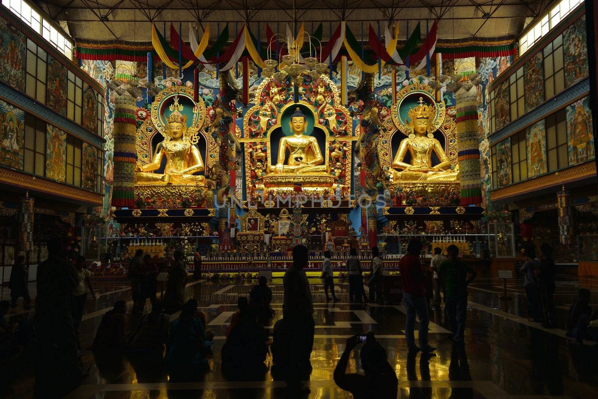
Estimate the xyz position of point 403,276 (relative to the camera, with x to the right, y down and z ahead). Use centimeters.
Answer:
(134, 99, 584)

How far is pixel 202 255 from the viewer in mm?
21969

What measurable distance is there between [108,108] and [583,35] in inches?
844

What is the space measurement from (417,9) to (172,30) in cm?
1196

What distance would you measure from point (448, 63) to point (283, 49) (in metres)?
8.51

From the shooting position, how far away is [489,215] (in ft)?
66.5

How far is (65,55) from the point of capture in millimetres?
20375

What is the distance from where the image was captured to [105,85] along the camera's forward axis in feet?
78.5

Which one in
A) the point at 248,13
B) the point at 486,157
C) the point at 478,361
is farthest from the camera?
the point at 486,157

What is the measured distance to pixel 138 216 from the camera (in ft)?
74.8

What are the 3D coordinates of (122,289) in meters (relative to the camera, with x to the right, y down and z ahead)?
(-5.36, 2.74, 13.84)

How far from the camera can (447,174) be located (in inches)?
960

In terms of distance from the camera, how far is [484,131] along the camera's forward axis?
947 inches

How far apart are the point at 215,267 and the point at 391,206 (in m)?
9.76

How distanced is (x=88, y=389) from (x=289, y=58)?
13.7m

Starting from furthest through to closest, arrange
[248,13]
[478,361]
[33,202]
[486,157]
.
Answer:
[486,157] > [248,13] > [33,202] > [478,361]

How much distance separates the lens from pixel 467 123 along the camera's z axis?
881 inches

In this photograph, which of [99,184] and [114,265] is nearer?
[114,265]

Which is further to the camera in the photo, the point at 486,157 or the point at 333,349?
the point at 486,157

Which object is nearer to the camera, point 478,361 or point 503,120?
point 478,361

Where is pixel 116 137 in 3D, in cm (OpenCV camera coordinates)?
(-915, -311, 2289)

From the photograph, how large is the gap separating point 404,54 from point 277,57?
524 cm

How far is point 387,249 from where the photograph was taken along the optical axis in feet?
74.1
